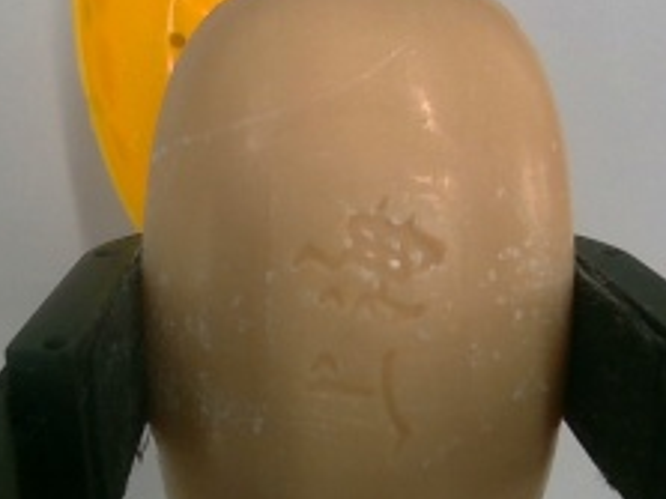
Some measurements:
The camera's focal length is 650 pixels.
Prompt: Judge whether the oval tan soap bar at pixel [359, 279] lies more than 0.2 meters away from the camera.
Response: no

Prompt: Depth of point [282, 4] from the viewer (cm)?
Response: The depth is 8 centimeters.

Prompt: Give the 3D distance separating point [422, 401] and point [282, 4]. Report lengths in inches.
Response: I'd say 2 inches.

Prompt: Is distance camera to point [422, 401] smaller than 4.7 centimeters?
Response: no

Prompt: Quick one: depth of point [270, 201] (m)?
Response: I'd say 0.07 meters.

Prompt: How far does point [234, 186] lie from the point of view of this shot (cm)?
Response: Roughly 8 centimeters from the viewpoint.

